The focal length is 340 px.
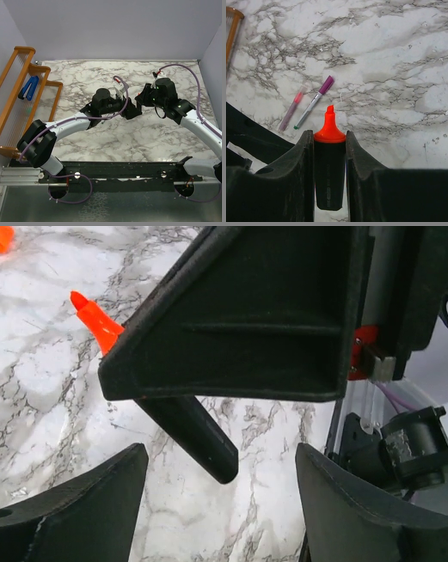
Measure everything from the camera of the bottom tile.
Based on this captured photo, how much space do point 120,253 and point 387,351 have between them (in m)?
0.432

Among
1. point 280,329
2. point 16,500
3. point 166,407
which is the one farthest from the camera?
point 16,500

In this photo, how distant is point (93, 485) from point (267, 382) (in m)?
0.062

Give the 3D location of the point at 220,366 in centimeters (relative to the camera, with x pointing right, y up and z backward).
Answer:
(-0.1, 0.9, -11.5)

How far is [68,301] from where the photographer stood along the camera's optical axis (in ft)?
1.243

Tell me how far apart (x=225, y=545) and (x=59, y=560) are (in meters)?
0.288

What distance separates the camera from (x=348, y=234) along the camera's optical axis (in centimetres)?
8.3

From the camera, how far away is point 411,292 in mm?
87

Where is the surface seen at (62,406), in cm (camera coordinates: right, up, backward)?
(-15.2, -1.1, -32.2)

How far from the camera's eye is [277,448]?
1.414 feet

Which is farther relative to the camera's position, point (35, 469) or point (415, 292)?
point (35, 469)

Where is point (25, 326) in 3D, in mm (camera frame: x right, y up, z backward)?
(-197, 67, -342)

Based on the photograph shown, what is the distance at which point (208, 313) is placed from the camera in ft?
0.345

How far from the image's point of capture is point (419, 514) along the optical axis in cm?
7.0

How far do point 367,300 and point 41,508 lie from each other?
0.339 ft

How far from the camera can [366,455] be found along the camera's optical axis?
0.438 meters

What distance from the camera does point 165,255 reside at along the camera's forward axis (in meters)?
0.496

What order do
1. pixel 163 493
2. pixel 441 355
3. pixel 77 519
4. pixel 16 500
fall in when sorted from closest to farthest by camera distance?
pixel 77 519
pixel 16 500
pixel 163 493
pixel 441 355

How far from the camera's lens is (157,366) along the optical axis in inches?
4.51

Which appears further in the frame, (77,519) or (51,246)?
(51,246)

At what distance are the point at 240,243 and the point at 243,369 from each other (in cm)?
3.9

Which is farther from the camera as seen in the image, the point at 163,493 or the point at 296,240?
the point at 163,493

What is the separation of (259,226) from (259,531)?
333mm
